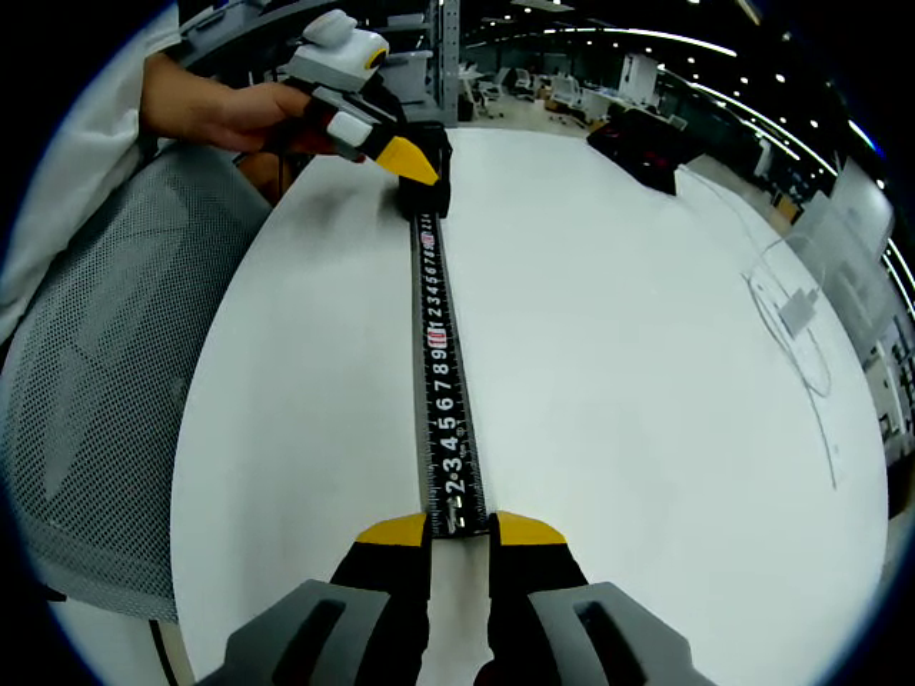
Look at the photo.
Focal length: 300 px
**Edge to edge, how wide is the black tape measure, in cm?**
2.5 centimetres.

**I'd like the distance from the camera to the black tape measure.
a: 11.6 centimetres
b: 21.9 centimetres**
a

